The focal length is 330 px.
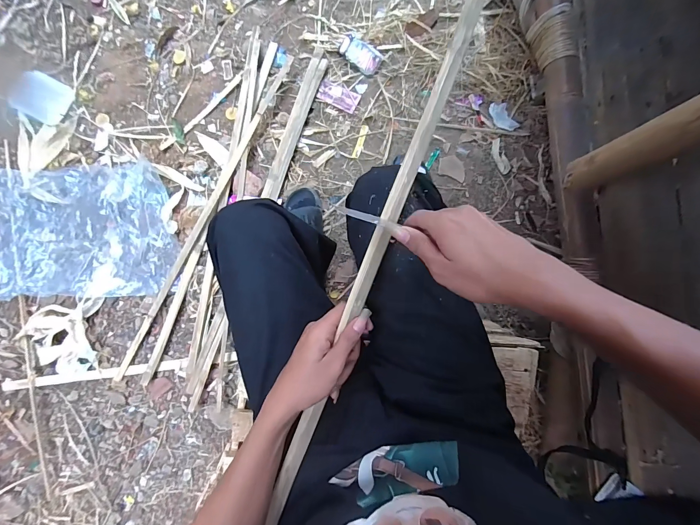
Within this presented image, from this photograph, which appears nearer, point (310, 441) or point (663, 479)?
point (310, 441)

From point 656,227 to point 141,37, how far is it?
1313 millimetres

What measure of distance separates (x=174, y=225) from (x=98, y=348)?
0.40 m

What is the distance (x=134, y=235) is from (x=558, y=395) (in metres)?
1.08

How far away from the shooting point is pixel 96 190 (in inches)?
35.71

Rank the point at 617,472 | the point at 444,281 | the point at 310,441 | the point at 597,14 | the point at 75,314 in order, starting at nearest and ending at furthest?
the point at 444,281, the point at 310,441, the point at 617,472, the point at 597,14, the point at 75,314

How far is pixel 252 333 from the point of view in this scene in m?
0.40

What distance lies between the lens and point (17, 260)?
35.38 inches

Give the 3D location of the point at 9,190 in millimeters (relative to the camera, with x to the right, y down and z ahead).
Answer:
(-958, -201, 918)

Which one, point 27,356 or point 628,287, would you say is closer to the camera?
point 628,287

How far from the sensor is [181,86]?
924mm

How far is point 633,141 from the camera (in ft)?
1.49

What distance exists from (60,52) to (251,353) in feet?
3.71

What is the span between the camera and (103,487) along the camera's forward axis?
2.884 feet

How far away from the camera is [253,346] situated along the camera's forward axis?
1.305 ft

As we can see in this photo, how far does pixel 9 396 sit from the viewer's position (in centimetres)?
91.2

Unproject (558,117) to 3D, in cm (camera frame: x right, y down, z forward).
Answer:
(39.2, -27.1, 61.4)

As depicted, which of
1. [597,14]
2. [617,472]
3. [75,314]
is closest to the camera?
[617,472]

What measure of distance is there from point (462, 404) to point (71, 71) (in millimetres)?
1279

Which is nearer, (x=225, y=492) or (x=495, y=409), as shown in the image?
(x=225, y=492)

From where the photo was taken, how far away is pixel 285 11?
3.002ft

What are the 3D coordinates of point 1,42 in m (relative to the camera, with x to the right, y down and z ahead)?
(-0.984, -0.621, 0.921)

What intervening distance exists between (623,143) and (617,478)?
0.54 metres
